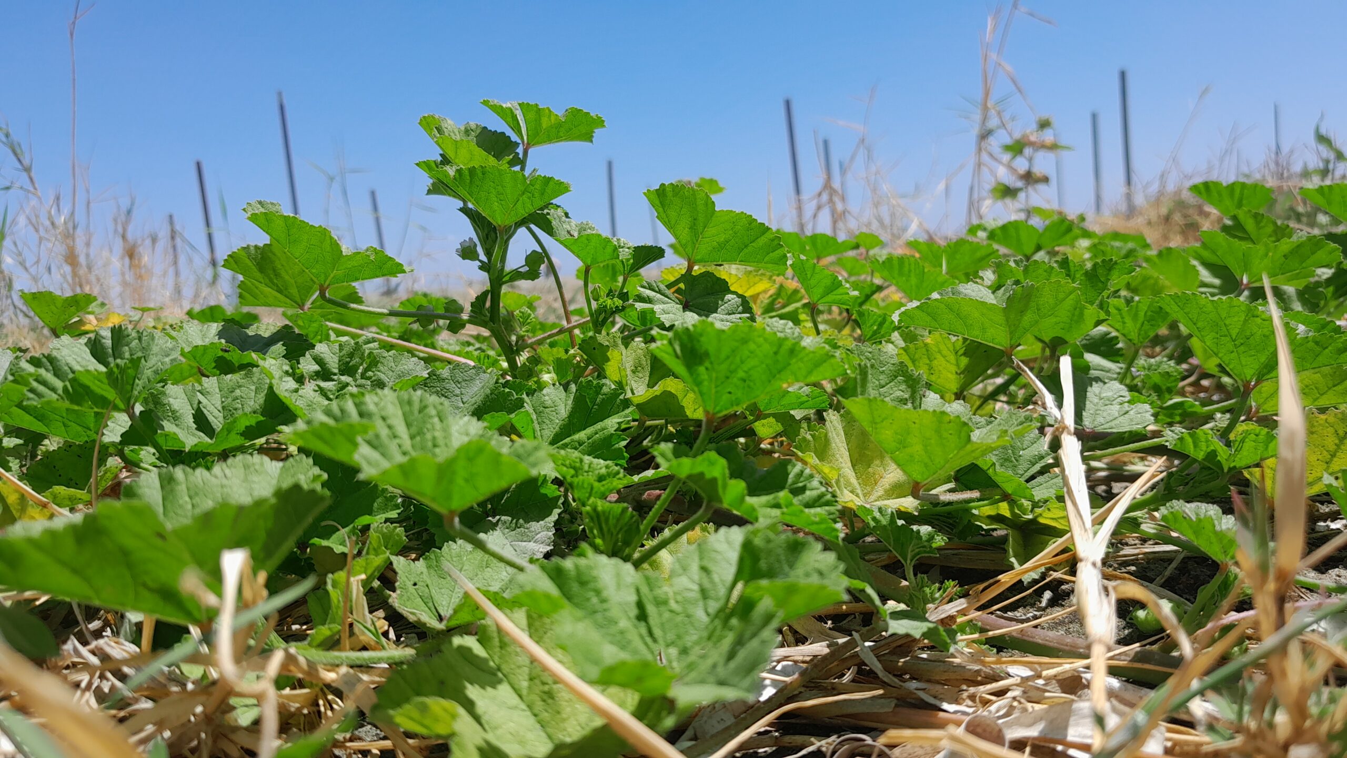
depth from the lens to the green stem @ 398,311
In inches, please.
14.2in.

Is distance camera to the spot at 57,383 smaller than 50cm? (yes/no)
Yes.

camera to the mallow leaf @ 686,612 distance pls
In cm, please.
23.4cm.

